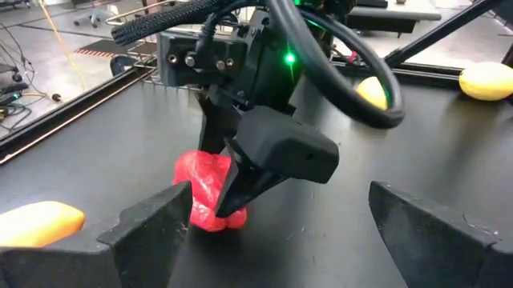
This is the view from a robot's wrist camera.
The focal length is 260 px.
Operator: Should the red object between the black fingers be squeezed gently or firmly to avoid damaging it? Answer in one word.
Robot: Gently
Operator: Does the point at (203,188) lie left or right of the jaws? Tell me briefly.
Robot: left
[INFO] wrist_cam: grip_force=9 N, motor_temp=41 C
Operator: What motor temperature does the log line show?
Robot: 41 C
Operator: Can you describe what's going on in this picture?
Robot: A black robotic gripper with thick cables and a small green light is at a red, shiny object on a dark tabletop. A few yellow objects lie around the table, and the jaws of the camera's own gripper show at the bottom of the view. Behind the table is an indoor space with a light-coloured floor and some equipment.
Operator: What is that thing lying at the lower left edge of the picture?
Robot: It's a smooth, rounded yellow-orange object that looks like a piece of fruit or a vegetable.
